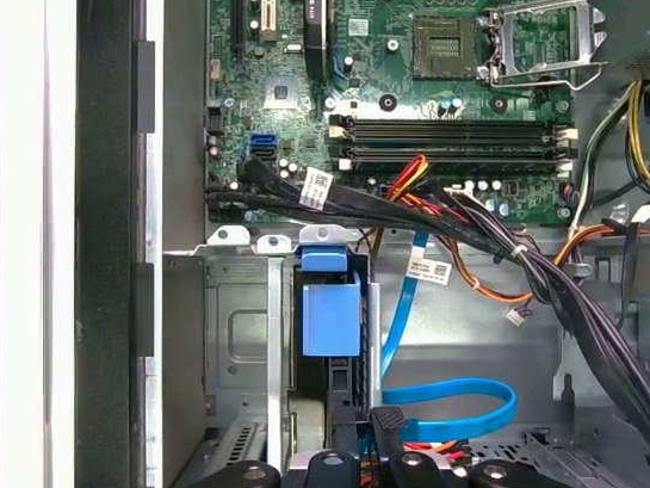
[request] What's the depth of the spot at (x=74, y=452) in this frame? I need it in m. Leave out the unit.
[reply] 0.154
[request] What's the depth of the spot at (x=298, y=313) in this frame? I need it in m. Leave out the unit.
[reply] 0.175
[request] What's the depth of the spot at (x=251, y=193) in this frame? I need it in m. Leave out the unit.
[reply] 0.260
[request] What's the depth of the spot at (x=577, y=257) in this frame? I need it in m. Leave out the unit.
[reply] 0.291
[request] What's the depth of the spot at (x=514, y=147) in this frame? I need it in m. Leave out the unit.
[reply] 0.309
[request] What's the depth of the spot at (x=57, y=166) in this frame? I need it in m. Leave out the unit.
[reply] 0.331
